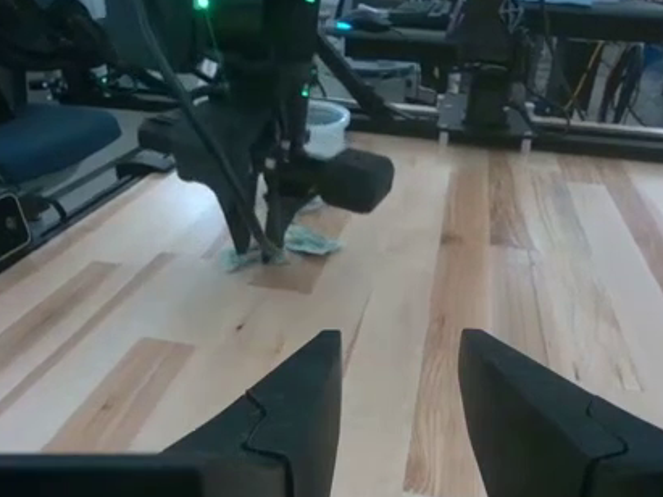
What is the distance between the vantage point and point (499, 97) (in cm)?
67.1

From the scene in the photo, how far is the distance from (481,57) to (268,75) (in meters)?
0.396

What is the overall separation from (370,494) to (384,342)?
109 millimetres

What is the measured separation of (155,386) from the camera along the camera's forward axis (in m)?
0.294

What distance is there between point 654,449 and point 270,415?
0.046 metres

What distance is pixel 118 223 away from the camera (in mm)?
472

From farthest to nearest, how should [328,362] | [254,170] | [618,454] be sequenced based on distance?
1. [254,170]
2. [328,362]
3. [618,454]

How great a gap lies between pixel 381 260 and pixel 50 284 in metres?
0.246

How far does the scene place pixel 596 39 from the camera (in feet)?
3.585

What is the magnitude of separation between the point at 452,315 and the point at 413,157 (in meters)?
0.324

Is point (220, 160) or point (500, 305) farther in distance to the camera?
point (500, 305)

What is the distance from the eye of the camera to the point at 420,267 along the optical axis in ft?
1.353

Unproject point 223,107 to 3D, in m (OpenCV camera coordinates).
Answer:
(-0.066, -0.086, 0.325)

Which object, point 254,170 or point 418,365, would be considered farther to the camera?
point 254,170

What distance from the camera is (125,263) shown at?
16.13 inches

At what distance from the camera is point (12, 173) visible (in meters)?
1.330

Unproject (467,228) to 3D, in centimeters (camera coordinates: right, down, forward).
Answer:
(12.5, -1.8, 47.5)

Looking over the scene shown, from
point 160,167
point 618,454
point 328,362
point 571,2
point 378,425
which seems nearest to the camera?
point 618,454

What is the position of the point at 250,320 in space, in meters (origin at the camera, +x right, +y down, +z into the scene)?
(-0.053, 0.048, 0.349)

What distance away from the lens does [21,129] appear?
58.54 inches

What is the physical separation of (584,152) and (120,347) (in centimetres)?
60.8

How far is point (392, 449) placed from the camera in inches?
10.12
